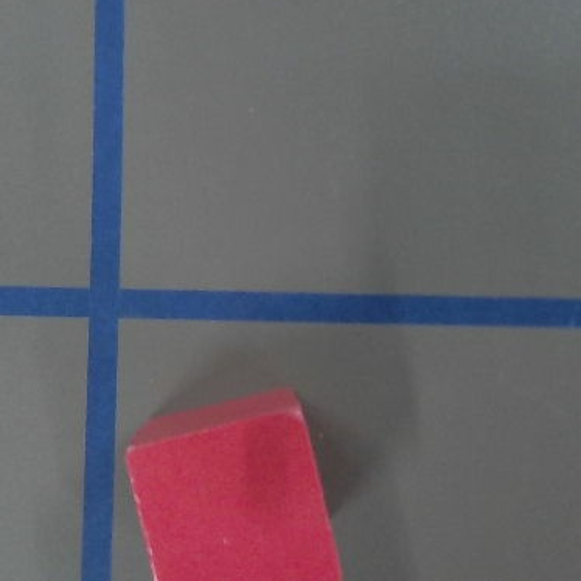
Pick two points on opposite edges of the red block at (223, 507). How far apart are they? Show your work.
True size ≈ 4.8 cm
Edges: (144, 526), (320, 484)
Size in the image = √((320 - 144)² + (526 - 484)²) = 181 px
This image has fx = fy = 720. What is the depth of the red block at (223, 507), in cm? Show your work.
Depth = focal length × true size / size in the image = 720 × 4.8 / 181 = 19.1 cm
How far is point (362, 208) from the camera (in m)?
0.243
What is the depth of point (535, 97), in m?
0.243
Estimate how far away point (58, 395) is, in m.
0.243
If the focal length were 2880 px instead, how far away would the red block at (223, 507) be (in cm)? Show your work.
Depth = focal length × true size / size in the image = 2880 × 4.8 / 181 = 76.4 cm
